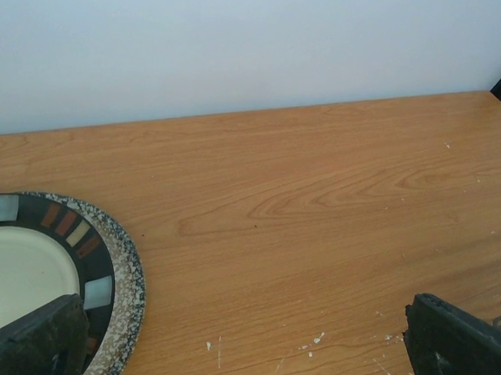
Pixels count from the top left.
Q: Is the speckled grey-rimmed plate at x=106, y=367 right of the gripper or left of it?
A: left
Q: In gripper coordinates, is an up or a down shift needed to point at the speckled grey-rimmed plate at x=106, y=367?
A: down
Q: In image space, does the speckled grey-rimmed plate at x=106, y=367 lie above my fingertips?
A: no
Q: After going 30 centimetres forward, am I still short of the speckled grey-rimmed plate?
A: no
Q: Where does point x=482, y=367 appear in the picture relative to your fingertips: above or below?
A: below
